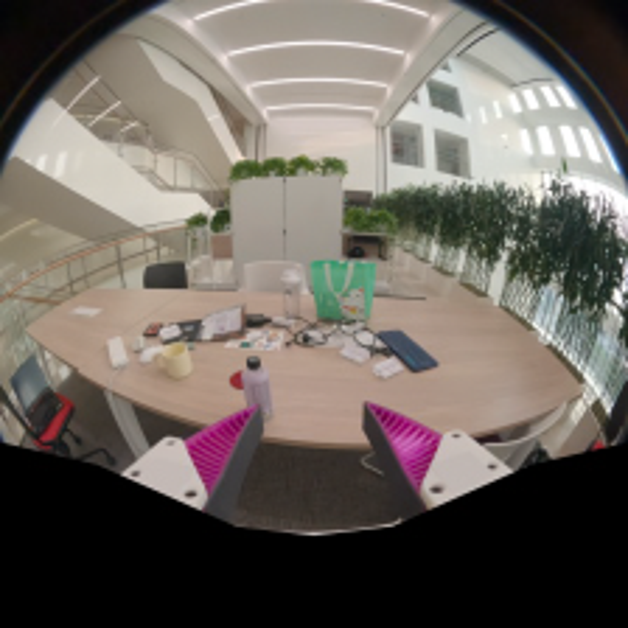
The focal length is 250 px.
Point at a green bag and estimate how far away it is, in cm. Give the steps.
Location: (343, 290)
Opposite edges: (315, 290), (371, 290)
Size in pixels = 371 − 315 = 56 px
Real size ≈ 24.9 cm
Distance from the camera = focal length × real size ÷ size in pixels = 250 × 24.9 ÷ 56 = 111.2 cm
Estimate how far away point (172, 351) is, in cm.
71.7
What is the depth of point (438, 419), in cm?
55.2
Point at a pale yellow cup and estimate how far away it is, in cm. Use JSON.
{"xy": [172, 360], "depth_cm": 65.0}
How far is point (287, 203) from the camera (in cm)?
309.5
